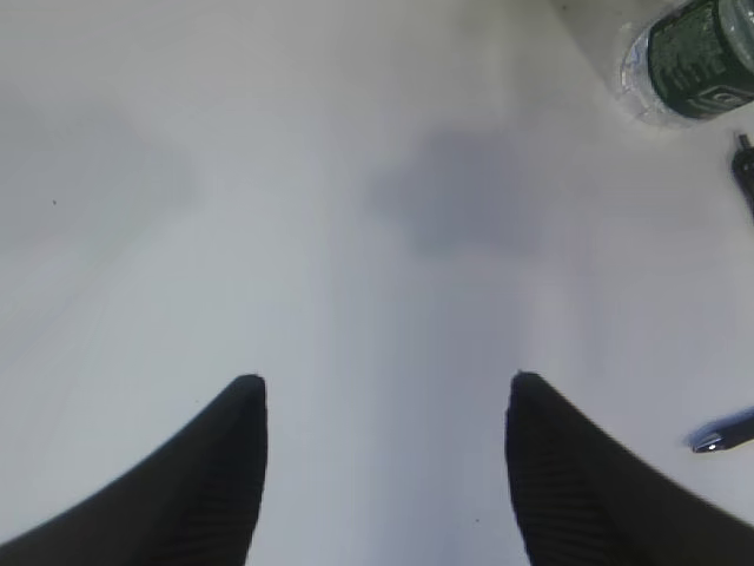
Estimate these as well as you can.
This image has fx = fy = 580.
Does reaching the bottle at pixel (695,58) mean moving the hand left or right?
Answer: right
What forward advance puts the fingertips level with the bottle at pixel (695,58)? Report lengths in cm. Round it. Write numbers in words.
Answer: eighteen centimetres
